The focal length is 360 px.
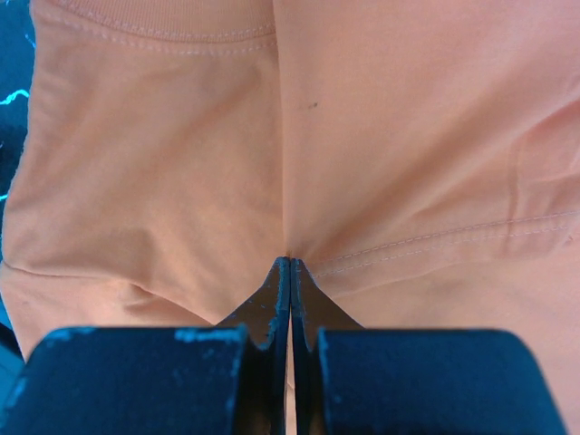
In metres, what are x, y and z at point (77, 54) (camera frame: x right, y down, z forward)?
(-0.085, -0.065, 0.138)

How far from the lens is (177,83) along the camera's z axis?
14.6 centimetres

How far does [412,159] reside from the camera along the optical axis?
154 millimetres

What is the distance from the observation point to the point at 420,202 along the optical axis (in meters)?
0.157

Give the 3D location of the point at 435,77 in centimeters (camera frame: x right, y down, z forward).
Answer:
(5.8, -5.9, 14.4)

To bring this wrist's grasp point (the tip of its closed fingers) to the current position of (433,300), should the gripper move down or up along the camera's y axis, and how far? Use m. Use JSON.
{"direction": "down", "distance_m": 0.019}

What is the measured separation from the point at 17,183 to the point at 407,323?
18.4 cm

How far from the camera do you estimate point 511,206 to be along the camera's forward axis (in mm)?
164

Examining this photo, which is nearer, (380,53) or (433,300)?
(380,53)

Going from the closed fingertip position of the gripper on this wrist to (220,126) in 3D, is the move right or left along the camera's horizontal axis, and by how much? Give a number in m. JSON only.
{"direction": "left", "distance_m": 0.029}

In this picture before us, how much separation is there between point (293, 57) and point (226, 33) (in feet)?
0.104

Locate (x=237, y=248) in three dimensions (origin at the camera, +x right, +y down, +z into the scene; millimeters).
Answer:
(-25, 12, 162)

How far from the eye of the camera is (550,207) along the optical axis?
16.2 cm

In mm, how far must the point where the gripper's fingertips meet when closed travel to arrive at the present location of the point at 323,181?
39

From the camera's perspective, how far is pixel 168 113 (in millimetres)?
147

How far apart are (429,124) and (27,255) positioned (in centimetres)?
17.8

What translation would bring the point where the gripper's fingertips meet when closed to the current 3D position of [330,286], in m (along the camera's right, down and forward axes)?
(0.018, 0.010, 0.011)

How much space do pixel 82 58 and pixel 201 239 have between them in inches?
3.42

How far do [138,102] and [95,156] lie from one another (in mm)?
29

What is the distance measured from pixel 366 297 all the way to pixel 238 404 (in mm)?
140

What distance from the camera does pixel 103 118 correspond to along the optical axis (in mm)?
145

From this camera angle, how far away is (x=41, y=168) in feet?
0.474

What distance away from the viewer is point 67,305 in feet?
0.522

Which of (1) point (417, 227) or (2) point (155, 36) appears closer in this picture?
(2) point (155, 36)
